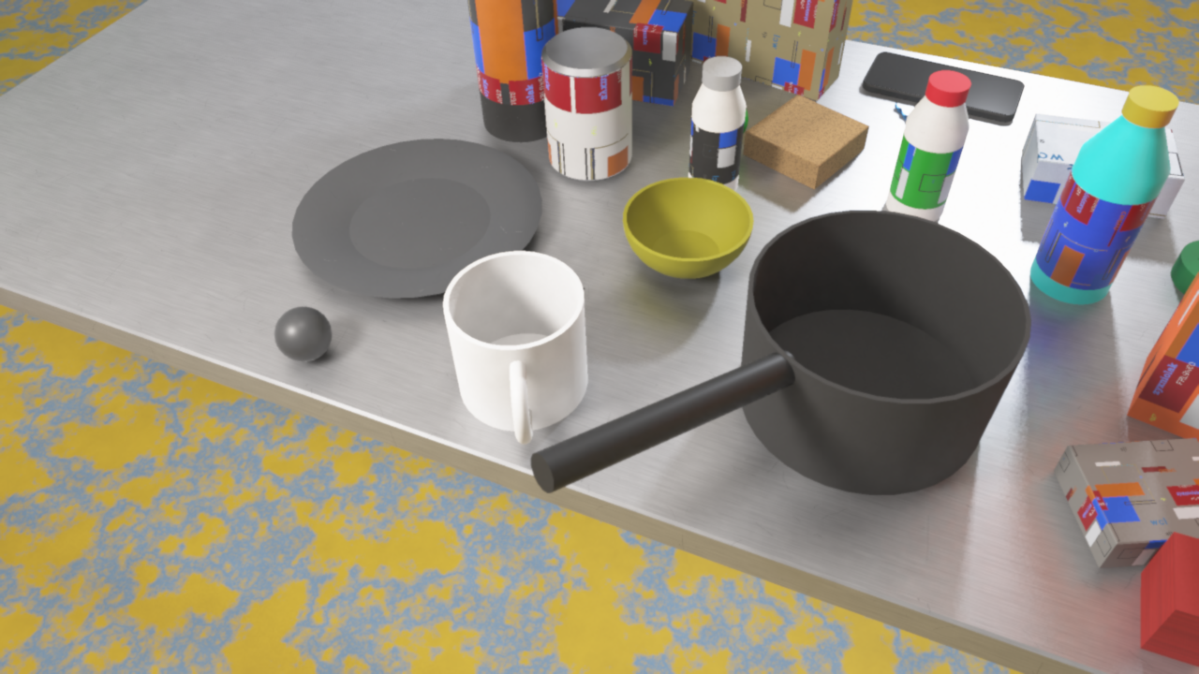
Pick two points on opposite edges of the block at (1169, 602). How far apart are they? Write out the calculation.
True size ~ 6.4 cm
Edge pixels: (1169, 537), (1169, 657)
Size in pixels = 657 - 537 = 120 px
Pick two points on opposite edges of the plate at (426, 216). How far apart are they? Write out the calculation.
True size ~ 20.3 cm
Edge pixels: (292, 237), (540, 199)
Size in pixels = sqrt((540 - 292)**2 + (237 - 199)**2) = 251 px
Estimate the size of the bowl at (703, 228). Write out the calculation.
True size ~ 10.0 cm
Edge pixels: (624, 228), (752, 228)
Size in pixels = 752 - 624 = 128 px
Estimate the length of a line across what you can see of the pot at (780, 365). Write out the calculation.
True size ~ 15.2 cm
Edge pixels: (780, 461), (781, 232)
Size in pixels = sqrt((781 - 780)**2 + (461 - 232)**2) = 229 px
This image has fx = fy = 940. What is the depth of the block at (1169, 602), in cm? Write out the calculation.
Distance from the camera = focal length * true size / size in pixels = 940 * 6.4 / 120 = 50.1 cm
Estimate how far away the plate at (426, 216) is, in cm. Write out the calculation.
Distance from the camera = focal length * true size / size in pixels = 940 * 20.3 / 251 = 76.0 cm
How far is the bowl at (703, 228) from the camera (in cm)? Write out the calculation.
Distance from the camera = focal length * true size / size in pixels = 940 * 10.0 / 128 = 73.4 cm
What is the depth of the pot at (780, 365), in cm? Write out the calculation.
Distance from the camera = focal length * true size / size in pixels = 940 * 15.2 / 229 = 62.4 cm
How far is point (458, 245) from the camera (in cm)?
75.8
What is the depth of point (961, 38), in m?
2.34
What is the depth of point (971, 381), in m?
0.65
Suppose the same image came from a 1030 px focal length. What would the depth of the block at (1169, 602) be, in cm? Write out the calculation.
Distance from the camera = focal length * true size / size in pixels = 1030 * 6.4 / 120 = 54.9 cm
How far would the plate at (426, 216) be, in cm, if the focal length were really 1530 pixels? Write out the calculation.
Distance from the camera = focal length * true size / size in pixels = 1530 * 20.3 / 251 = 123.7 cm
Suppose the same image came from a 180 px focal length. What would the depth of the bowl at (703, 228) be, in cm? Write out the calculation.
Distance from the camera = focal length * true size / size in pixels = 180 * 10.0 / 128 = 14.1 cm
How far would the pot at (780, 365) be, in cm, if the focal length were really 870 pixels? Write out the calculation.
Distance from the camera = focal length * true size / size in pixels = 870 * 15.2 / 229 = 57.7 cm
